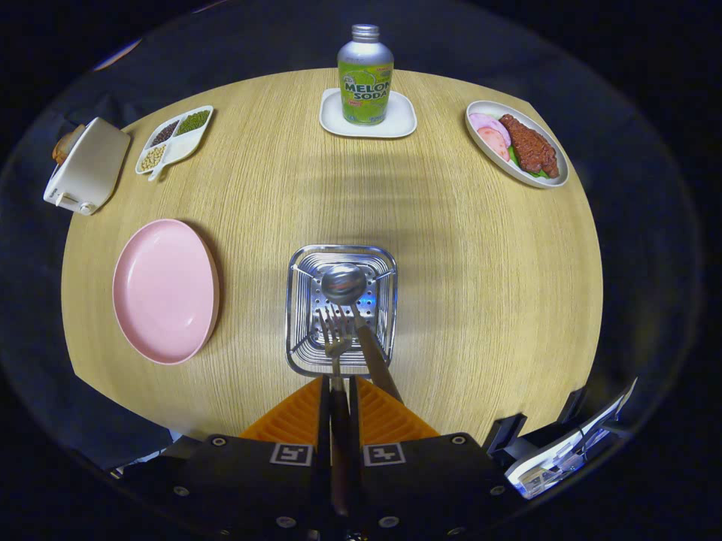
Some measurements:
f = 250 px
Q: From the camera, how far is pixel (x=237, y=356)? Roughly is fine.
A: Approximately 25 cm.
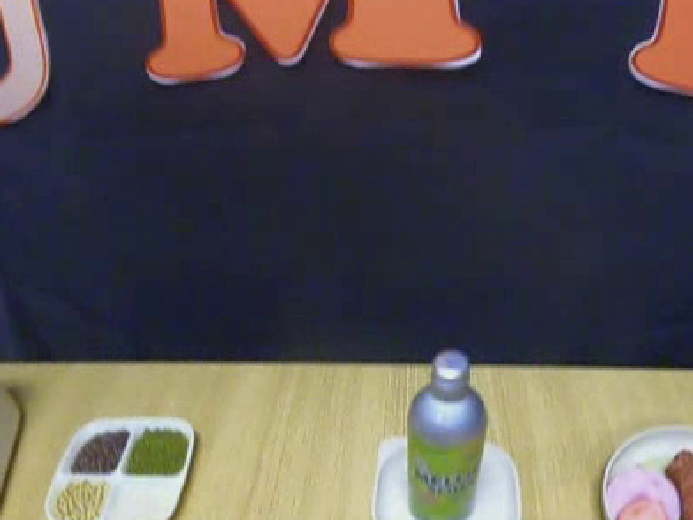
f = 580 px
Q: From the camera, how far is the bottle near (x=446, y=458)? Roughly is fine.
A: Approximately 40 cm.
